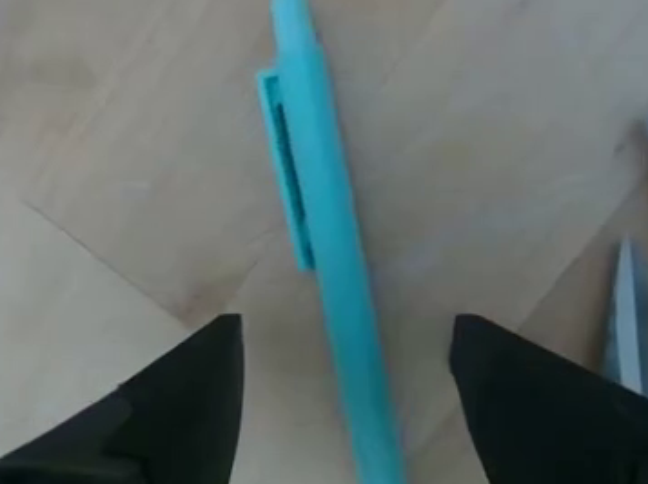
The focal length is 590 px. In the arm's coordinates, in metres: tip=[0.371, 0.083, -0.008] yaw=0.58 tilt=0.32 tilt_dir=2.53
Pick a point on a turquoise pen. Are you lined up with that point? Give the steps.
Turquoise pen: at (327, 254)
Spot straight below the gripper: (352, 343)
Gap right in the picture: about -0.004 m
Gap up in the picture: about 0.017 m
Picture right, in the arm's axes = (cos(yaw), sin(yaw)) = (cos(0.58), sin(0.58)) = (0.836, 0.548)
Picture up, in the arm's axes = (-sin(yaw), cos(yaw)) = (-0.548, 0.836)
Move = gap right * picture right + gap up * picture up = -0.004 * (0.836, 0.548) + 0.017 * (-0.548, 0.836) = (-0.013, 0.012) m
Target = tip + move = (0.371, 0.083) + (-0.013, 0.012) = (0.358, 0.095) m
Length of the move = sqrt((-0.013)^2 + 0.012^2) = 0.018 m
Lined up (within 0.02 m)? 0.018 < 0.02, so yes
